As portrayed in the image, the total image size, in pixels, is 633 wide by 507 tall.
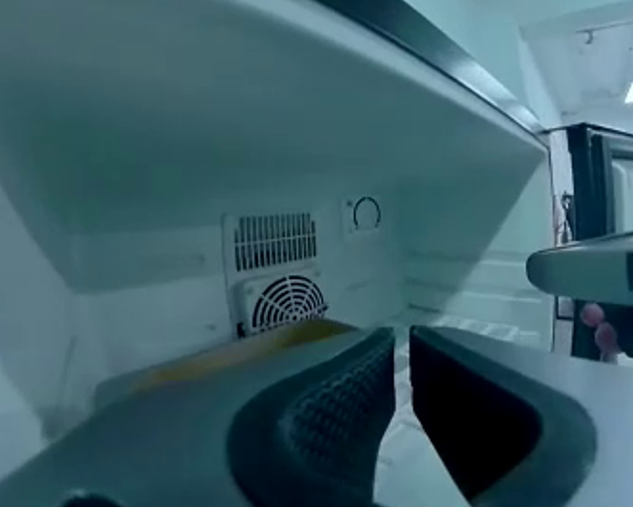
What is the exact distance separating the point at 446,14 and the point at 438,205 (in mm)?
1129

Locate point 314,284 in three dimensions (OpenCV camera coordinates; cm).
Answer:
(-0.2, 3.2, 30.9)

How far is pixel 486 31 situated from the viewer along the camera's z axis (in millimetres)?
1051

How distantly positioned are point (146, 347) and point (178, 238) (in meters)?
0.088

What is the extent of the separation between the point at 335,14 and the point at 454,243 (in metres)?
0.311

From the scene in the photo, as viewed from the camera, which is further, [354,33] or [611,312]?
[611,312]

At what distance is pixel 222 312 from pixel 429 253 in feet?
0.801

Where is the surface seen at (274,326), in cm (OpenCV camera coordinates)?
(-4.0, 6.7, 27.9)

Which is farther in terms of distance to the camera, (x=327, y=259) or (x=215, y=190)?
(x=327, y=259)

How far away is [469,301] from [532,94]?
1.454 m

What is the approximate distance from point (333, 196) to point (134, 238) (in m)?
0.197

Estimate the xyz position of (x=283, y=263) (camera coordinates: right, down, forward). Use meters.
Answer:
(-0.032, 0.010, 0.295)

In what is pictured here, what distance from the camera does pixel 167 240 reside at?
0.230m

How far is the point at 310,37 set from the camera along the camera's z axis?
0.057 m

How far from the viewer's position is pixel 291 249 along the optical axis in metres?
0.298

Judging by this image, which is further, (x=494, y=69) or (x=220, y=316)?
(x=494, y=69)

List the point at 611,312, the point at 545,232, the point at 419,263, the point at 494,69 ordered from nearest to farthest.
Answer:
the point at 611,312 → the point at 545,232 → the point at 419,263 → the point at 494,69

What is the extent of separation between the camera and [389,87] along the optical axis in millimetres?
82

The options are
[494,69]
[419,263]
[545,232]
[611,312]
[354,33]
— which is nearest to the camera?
[354,33]

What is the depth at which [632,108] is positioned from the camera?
2377mm

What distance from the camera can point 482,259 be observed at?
0.955 feet

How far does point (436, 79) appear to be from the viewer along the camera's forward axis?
0.083 m

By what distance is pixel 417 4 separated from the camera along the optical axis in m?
0.721
